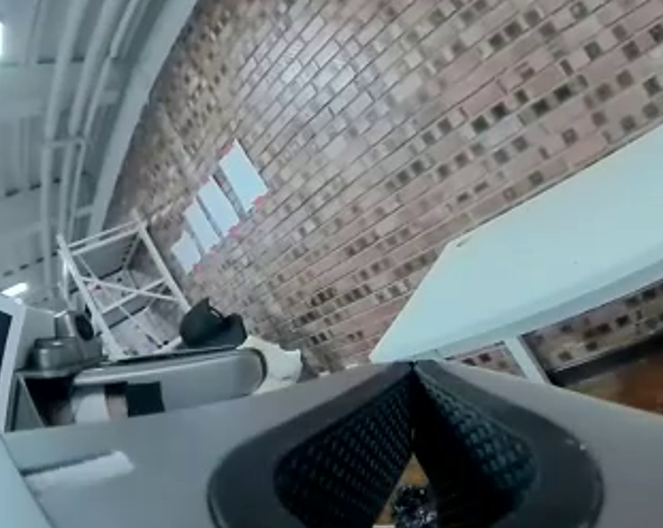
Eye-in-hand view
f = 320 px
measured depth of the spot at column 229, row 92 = 55.1 in.
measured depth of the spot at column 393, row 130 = 40.0 in.
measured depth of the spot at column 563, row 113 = 26.8 in.
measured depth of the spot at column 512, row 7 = 24.9 in.
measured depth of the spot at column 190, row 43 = 56.9 in.
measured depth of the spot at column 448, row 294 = 26.2 in.
